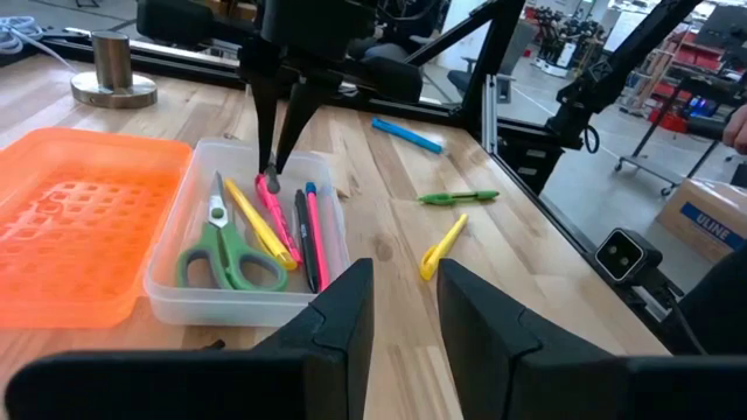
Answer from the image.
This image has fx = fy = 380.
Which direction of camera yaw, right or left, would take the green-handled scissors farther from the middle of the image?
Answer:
right
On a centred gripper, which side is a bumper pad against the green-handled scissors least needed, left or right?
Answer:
right
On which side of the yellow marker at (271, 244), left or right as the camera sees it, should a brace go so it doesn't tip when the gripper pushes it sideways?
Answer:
left
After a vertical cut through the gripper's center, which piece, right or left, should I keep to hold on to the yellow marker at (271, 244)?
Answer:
left
